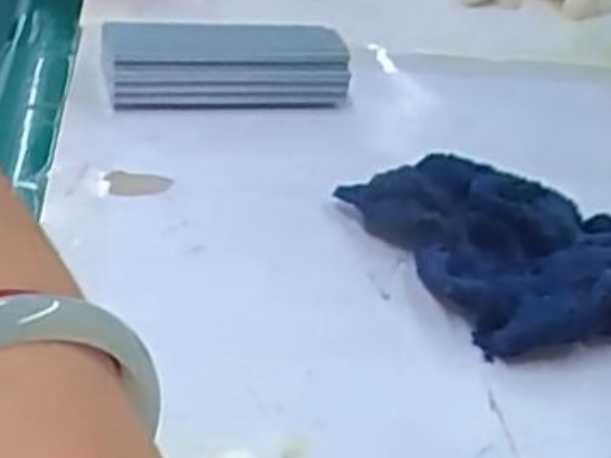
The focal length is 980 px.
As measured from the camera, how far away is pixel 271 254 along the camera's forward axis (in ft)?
1.277

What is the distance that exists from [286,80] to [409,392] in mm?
202

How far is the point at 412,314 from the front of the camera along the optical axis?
1.204 ft

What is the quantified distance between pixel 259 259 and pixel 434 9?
1.095ft

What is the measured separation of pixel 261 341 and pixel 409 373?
0.053 m

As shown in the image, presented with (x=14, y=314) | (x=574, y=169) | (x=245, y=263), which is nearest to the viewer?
(x=14, y=314)

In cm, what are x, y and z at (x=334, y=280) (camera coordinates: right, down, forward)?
(1.1, 1.9, 37.5)

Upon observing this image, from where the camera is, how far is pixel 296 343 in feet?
1.137

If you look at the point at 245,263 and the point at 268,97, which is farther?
the point at 268,97

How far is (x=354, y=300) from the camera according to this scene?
366mm

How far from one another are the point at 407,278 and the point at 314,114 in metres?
0.137

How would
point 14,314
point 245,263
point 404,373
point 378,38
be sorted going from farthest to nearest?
point 378,38 > point 245,263 > point 404,373 > point 14,314

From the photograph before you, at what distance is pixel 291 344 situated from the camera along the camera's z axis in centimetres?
34.6

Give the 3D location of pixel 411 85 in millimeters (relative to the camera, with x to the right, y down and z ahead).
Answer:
(58, -79, 540)

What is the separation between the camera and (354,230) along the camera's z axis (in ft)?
1.311

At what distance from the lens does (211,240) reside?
1.271 feet

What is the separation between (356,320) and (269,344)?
0.034 metres

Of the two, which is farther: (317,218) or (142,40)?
(142,40)

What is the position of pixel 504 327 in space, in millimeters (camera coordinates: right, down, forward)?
(70, 35, 349)

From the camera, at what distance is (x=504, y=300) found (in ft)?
1.168

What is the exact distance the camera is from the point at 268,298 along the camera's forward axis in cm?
36.5

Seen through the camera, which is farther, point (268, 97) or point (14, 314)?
point (268, 97)
